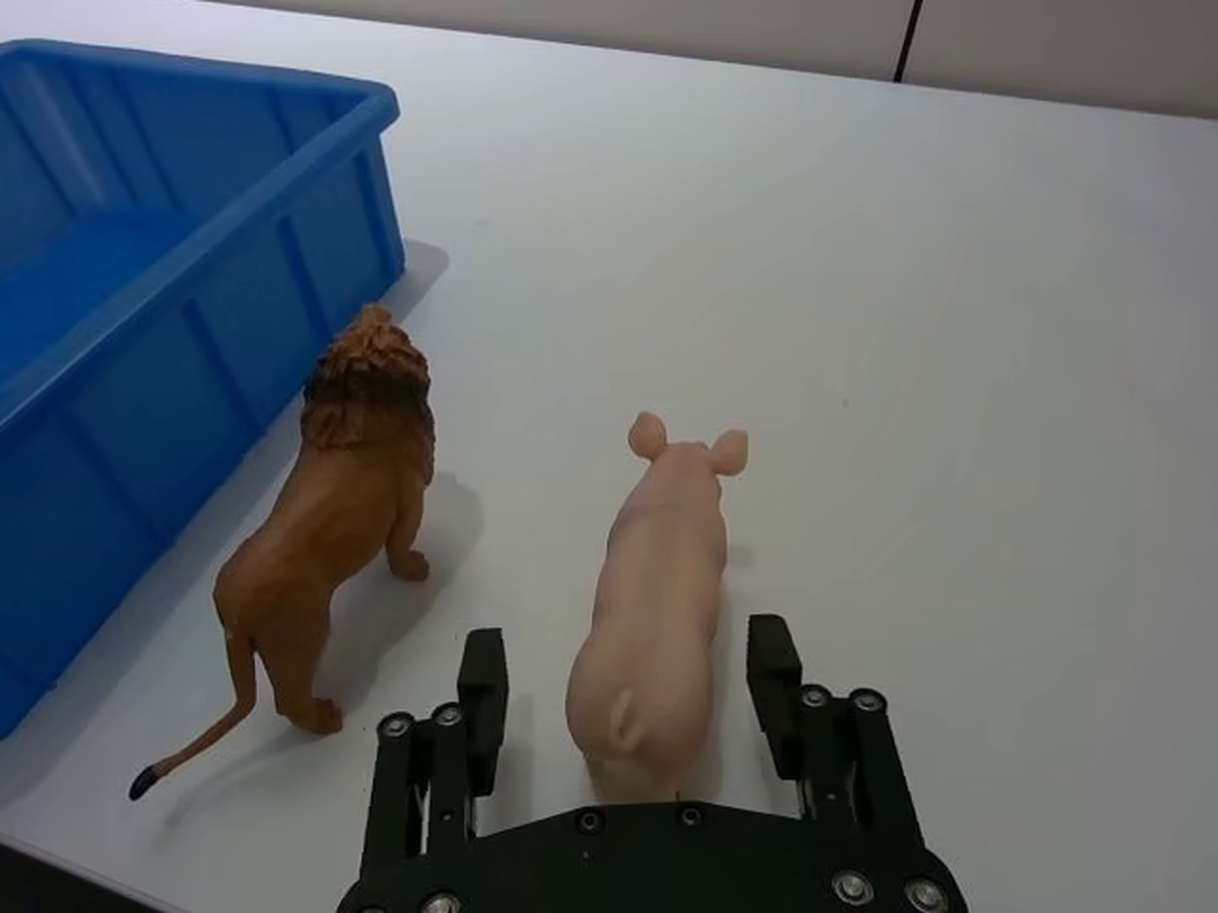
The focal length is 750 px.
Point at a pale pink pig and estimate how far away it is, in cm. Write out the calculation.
Pixel: (657, 592)
Opposite edges: (595, 602), (717, 620)
Size in the image = sqrt((717 - 595)**2 + (620 - 602)**2) = 123 px
Actual size ~ 2.7 cm
Depth = focal length * actual size / size in the image = 750 * 2.7 / 123 = 16.5 cm
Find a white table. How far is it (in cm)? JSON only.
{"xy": [952, 286], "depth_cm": 31.1}
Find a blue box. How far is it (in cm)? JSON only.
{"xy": [174, 286], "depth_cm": 19.4}
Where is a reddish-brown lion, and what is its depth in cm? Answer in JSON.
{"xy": [345, 535], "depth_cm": 17.2}
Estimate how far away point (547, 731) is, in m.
0.184
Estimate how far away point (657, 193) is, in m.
0.365
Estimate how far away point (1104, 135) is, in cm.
40.2
